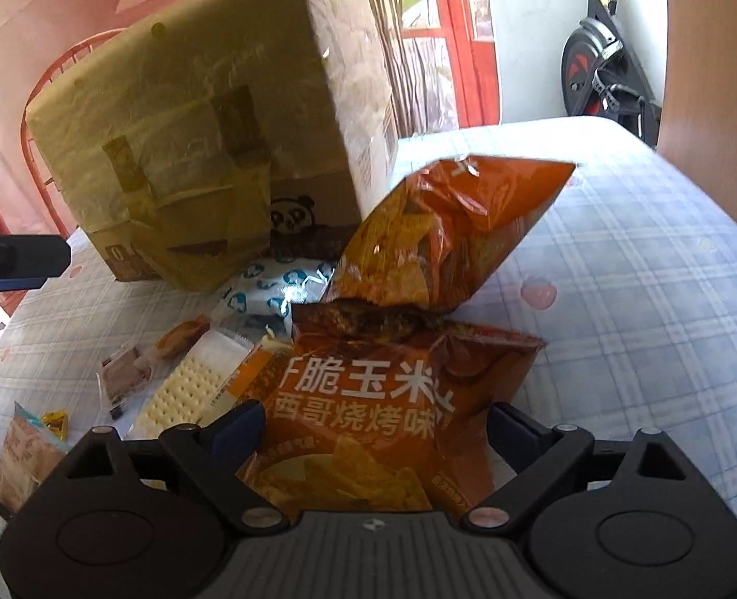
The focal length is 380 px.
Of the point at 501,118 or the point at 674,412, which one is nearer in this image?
the point at 674,412

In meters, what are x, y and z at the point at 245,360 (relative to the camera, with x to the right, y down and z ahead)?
(-0.070, 0.034, 0.211)

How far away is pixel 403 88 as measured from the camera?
59.4 cm

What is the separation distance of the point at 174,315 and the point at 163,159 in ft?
0.438

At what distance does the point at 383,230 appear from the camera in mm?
182

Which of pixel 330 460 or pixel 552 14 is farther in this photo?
pixel 552 14

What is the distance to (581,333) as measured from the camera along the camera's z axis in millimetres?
202

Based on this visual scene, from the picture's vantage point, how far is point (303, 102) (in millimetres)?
205

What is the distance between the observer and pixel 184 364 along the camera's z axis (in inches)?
9.27

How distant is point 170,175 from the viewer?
24.8 cm

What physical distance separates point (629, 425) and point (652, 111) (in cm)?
101.1

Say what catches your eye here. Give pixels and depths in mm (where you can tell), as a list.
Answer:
- exercise bike [605,87]: 664 mm
- flat orange chip bag [378,402]

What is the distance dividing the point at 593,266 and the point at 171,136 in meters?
0.304

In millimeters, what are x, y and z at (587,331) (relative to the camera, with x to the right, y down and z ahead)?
(129, 18, 202)

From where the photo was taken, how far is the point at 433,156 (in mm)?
402

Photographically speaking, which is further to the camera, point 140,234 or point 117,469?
point 140,234

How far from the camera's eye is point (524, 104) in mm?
1427

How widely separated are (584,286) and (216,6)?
0.283m
